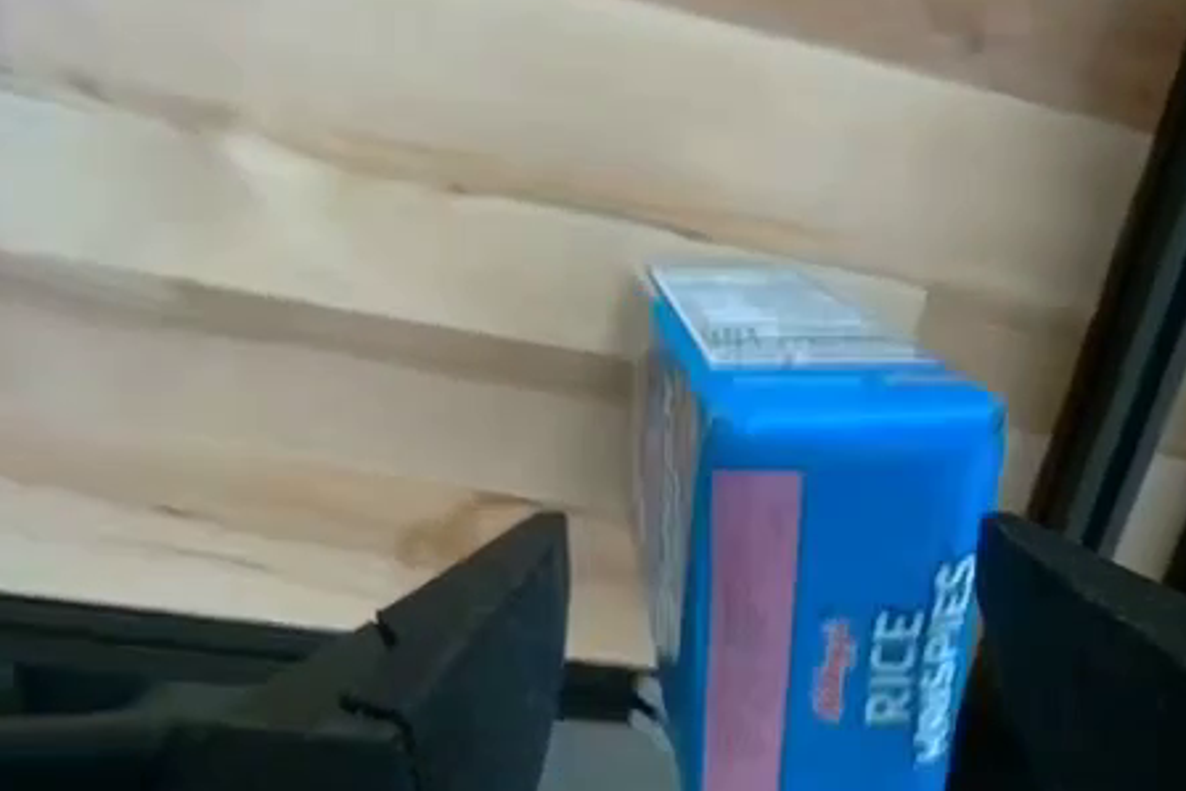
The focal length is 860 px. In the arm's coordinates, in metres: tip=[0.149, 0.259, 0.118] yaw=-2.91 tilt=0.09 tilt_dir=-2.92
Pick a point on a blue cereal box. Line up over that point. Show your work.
Blue cereal box: at (811, 575)
Going straight down, the gripper lands at: (775, 511)
Offset right in the image ~ 0.005 m
Offset up in the image ~ -0.010 m
Image right, in the arm's axes = (cos(yaw), sin(yaw)) = (cos(-2.91), sin(-2.91)) = (-0.973, -0.230)
Image up, in the arm's axes = (-sin(yaw), cos(yaw)) = (0.230, -0.973)
Move = offset right * image right + offset up * image up = 0.005 * (-0.973, -0.230) + (-0.010) * (0.230, -0.973) = (-0.007, 0.009) m
New position = tip + move = (0.149, 0.259) + (-0.007, 0.009) = (0.142, 0.268) m
Length of the move = sqrt((-0.007)**2 + 0.009**2) = 0.011 m
Lined up to begin with (within 0.02 m)? 0.011 < 0.02, so yes
